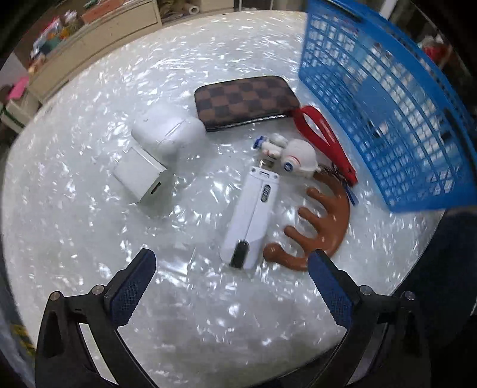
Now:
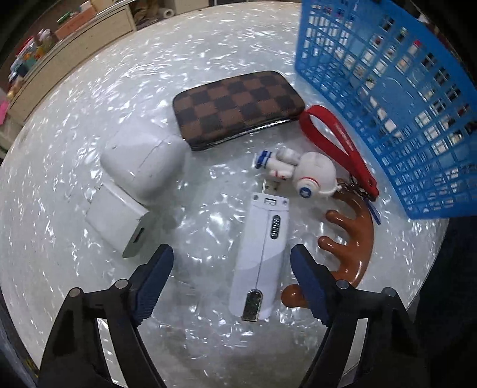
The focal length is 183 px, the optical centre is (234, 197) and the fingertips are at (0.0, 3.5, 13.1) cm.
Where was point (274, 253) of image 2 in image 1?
[262, 213]
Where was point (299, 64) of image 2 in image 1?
[302, 72]
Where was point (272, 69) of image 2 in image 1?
[278, 74]
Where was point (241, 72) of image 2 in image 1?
[252, 75]
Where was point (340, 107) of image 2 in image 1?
[332, 110]
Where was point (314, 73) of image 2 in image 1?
[312, 81]
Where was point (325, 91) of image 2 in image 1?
[321, 96]
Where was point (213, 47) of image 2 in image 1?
[232, 51]
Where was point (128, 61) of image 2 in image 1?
[157, 55]
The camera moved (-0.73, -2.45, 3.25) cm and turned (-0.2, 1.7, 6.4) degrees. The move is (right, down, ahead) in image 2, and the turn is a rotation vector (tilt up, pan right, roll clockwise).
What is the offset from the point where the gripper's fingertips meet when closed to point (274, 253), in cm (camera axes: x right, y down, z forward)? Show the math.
In image 1: (262, 213)
Lens distortion: small
Corrected for the turn = (262, 213) rotated by (0.2, -1.7, -6.4) degrees = (258, 209)
Disparity in y = 209 − 253 = -44 px
Pixels from centre = 209 − 197 = 12 px
Depth = (focal length × move down − pixels from centre × move ahead) ÷ disparity = (183 × (-2.45) − 12 × 3.25) ÷ (-44) = (-448.35 − 39) ÷ (-44) = -487.35 ÷ (-44) = 11.1 cm
Right of the camera ≈ 2.6 cm
Down from the camera ≈ 3.5 cm
Offset = (right, down, depth) − fingertips = (2.6, 3.5, 11.1) − (0.0, 3.5, 13.1) = (2.6, 0.0, -2.0) cm
Between the fingers? maybe
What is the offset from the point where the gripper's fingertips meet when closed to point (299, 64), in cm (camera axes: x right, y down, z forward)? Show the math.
In image 1: (302, 72)
Lens distortion: too large to triangulate
Depth by eye ≈ 14.3 cm
Right of the camera ≈ 6.7 cm
Down from the camera ≈ -13.8 cm
Offset = (right, down, depth) − fingertips = (6.7, -13.8, 14.3) − (0.0, 3.5, 13.1) = (6.7, -17.3, 1.2) cm
Between the fingers? no
